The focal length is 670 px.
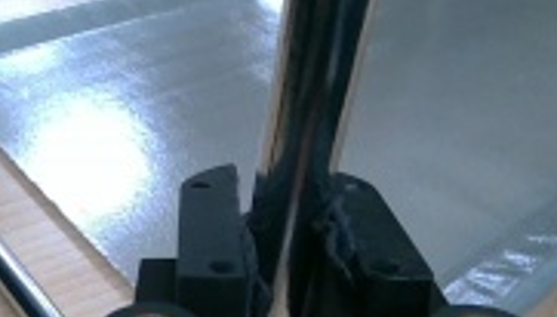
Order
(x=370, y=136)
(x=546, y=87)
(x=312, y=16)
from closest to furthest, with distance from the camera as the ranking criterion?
(x=312, y=16), (x=370, y=136), (x=546, y=87)

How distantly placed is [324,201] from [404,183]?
17.7cm

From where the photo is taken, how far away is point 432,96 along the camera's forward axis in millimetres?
329

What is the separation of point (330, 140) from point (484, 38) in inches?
12.87

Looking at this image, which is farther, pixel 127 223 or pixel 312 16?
pixel 127 223

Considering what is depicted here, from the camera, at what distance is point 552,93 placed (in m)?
0.345

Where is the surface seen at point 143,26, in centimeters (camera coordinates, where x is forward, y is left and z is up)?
(36.1, 7.4, 7.1)

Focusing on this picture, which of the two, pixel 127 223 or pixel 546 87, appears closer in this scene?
pixel 127 223

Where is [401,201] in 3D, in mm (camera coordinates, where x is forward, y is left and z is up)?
(258, -46, -17)

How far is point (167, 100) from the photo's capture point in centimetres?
30.0

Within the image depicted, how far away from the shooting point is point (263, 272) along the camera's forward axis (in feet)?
0.321

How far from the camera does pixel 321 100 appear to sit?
87mm

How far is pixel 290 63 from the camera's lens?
8.6 cm

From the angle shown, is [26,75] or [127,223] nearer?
[127,223]

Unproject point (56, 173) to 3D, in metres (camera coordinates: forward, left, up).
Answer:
(0.246, 0.084, -0.006)

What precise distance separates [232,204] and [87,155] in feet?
0.578

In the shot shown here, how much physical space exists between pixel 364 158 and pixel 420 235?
48mm

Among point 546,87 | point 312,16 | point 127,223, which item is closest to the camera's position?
point 312,16

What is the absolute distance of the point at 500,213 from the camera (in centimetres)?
25.9

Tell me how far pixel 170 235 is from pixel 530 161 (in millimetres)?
158

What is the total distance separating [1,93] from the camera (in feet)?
0.947

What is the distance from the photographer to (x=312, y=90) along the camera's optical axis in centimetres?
8.6

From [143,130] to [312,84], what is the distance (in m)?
0.202
